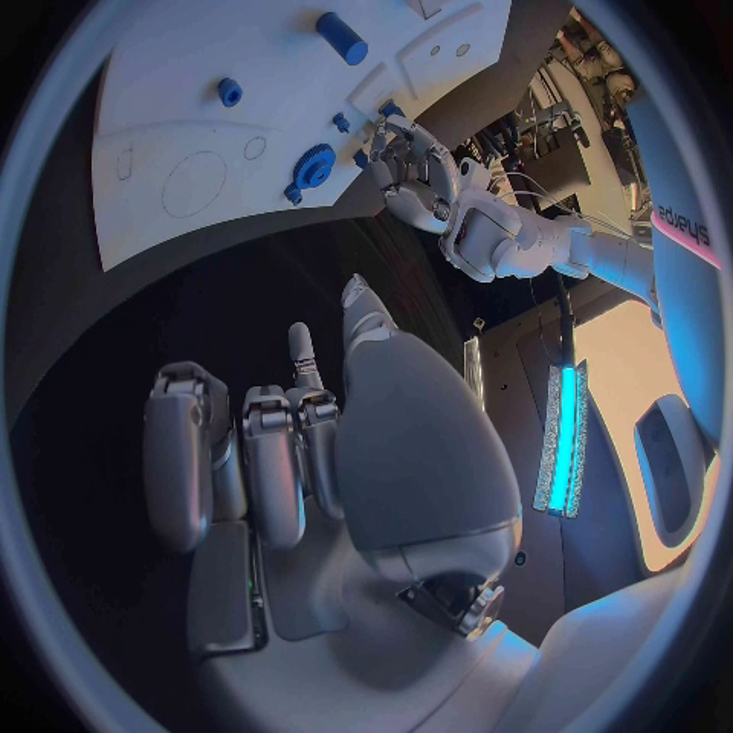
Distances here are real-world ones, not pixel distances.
[request] What distance separates the point at (252, 196) from the point at (524, 338)? No need to be exact.
[reply] 251 cm.
[request] Camera-to-point at (347, 199) range? No need to be exact.
[reply] 41 cm.
[request] Please identify which of the point at (209, 190) and the point at (524, 338) is nearest the camera.
[reply] The point at (209, 190).
[request] depth from camera for the point at (280, 205)
No need to be exact.
[reply] 25 cm.
